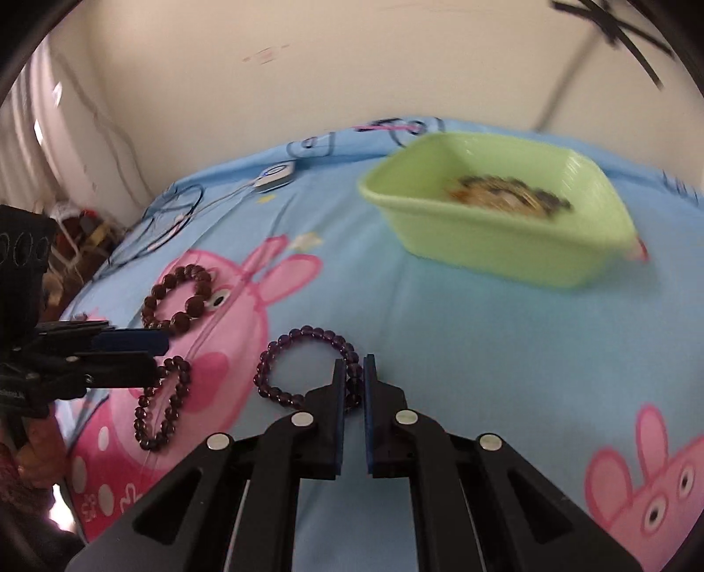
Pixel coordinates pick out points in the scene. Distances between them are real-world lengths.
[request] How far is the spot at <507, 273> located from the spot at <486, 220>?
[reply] 4.7 centimetres.
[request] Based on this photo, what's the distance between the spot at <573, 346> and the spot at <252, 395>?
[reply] 18.0 centimetres.
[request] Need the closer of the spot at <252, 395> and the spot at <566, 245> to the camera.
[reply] The spot at <566, 245>.
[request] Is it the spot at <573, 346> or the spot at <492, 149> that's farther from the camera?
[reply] The spot at <492, 149>.
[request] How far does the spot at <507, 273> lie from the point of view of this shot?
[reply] 14.5 centimetres.
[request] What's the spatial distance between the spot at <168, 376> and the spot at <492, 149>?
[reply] 35.0 centimetres.
